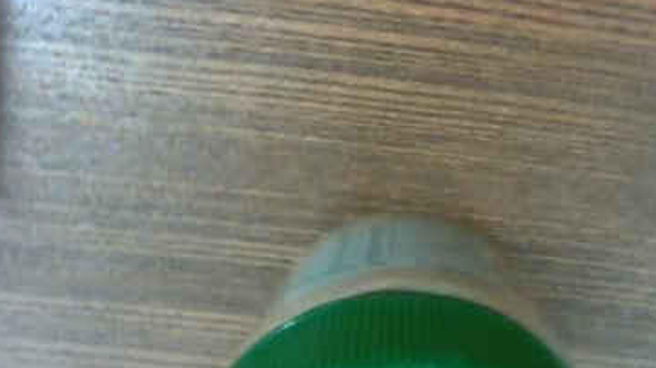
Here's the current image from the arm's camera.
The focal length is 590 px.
So how far away from us is the surface at (558, 294) in this picture (inches)? Reply in plain English.
Answer:
About 6 in.
Less than 8 in between the lens and the surface at (522, 239)?
Answer:
Yes
Distance from the surface at (126, 217) to the surface at (522, 239) (inches)? Reply in plain English.
Answer:
It comes to 4 in.
